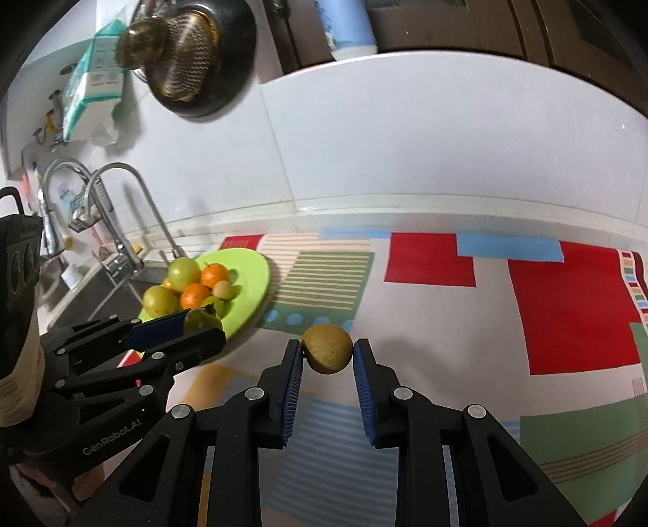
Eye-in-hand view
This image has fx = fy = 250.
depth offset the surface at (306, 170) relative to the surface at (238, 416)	261 millimetres
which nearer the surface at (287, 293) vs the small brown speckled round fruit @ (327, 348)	The small brown speckled round fruit @ (327, 348)
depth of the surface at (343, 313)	250 millimetres
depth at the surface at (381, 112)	239 millimetres
